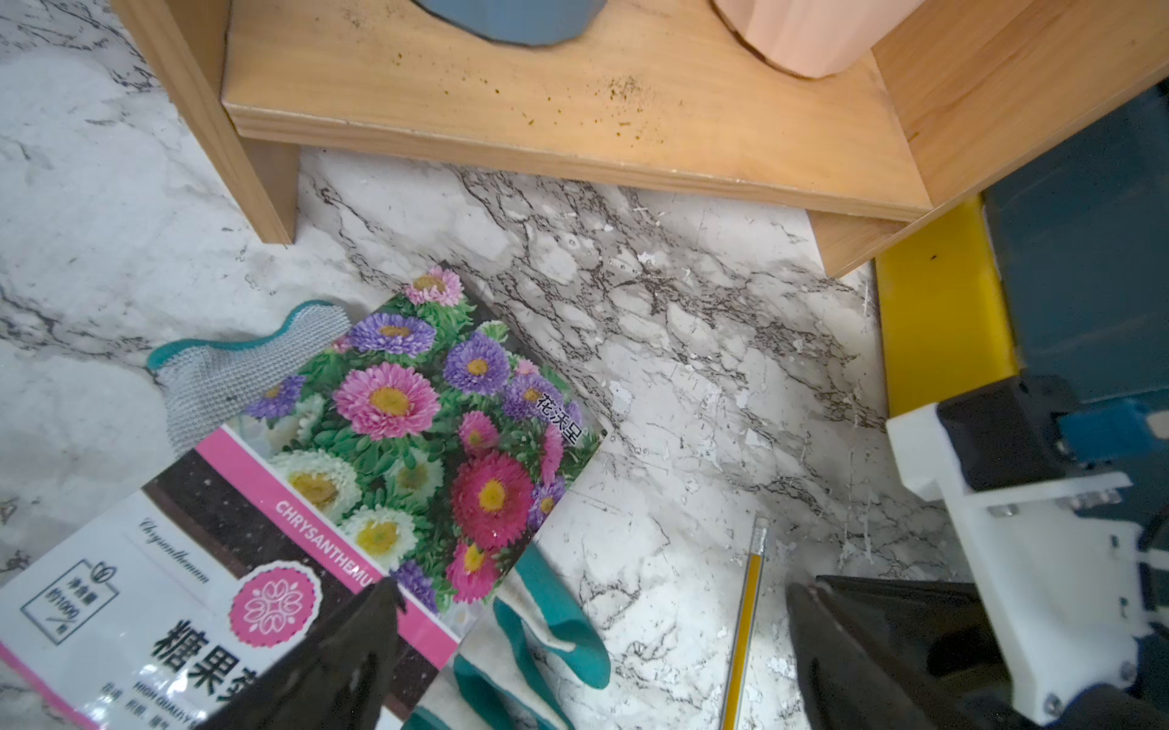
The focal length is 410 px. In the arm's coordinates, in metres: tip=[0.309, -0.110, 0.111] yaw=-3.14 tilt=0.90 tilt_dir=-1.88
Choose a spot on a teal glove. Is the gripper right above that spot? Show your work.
Teal glove: pixel (493, 667)
Where the gripper would land: (516, 578)
Offset right in the image ≈ -0.008 m
Offset up in the image ≈ -0.027 m
Image right, in the arm's axes = (cos(yaw), sin(yaw)) = (cos(-3.14), sin(-3.14)) = (-1.000, -0.002)
Image up, in the arm's axes = (-sin(yaw), cos(yaw)) = (0.002, -1.000)
Move = offset right * image right + offset up * image up = -0.008 * (-1.000, -0.002) + (-0.027) * (0.002, -1.000) = (0.008, 0.027) m
New position = tip + move = (0.309, -0.110) + (0.008, 0.027) = (0.317, -0.083) m
Distance to move = sqrt(0.008^2 + 0.027^2) = 0.028 m
Lined up (within 0.02 m)? 0.028 >= 0.02, so no
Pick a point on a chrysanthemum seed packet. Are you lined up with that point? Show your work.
Chrysanthemum seed packet: pixel (399, 465)
Where the gripper would land: (516, 578)
Offset right in the image ≈ -0.050 m
Offset up in the image ≈ 0.039 m
Image right, in the arm's axes = (cos(yaw), sin(yaw)) = (cos(-3.14), sin(-3.14)) = (-1.000, -0.002)
Image up, in the arm's axes = (-sin(yaw), cos(yaw)) = (0.002, -1.000)
Move = offset right * image right + offset up * image up = -0.050 * (-1.000, -0.002) + 0.039 * (0.002, -1.000) = (0.050, -0.039) m
New position = tip + move = (0.309, -0.110) + (0.050, -0.039) = (0.359, -0.149) m
Distance to move = sqrt(0.050^2 + (-0.039)^2) = 0.063 m
Lined up (within 0.02 m)? 0.063 >= 0.02, so no
